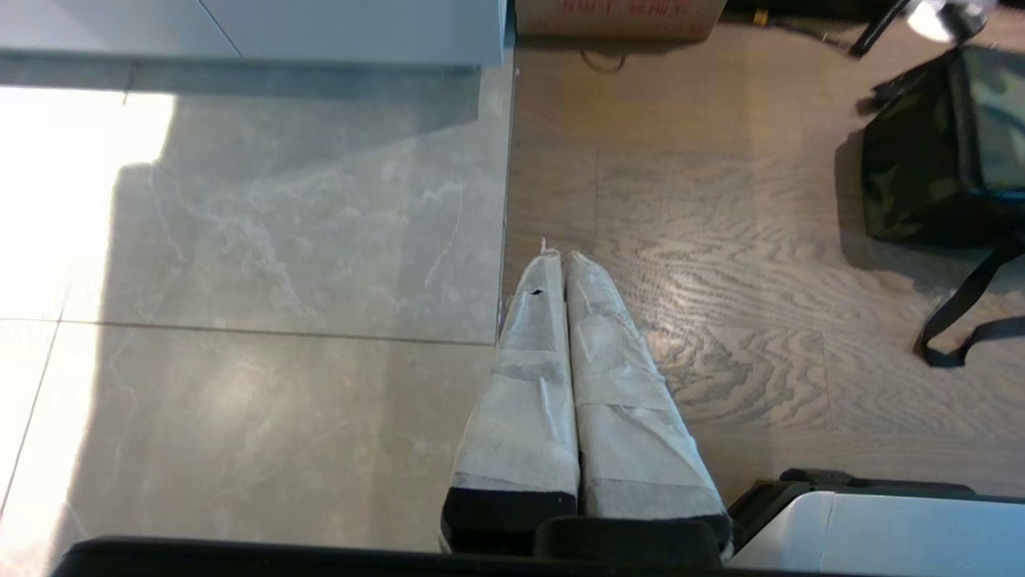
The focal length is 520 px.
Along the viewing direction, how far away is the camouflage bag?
602 mm

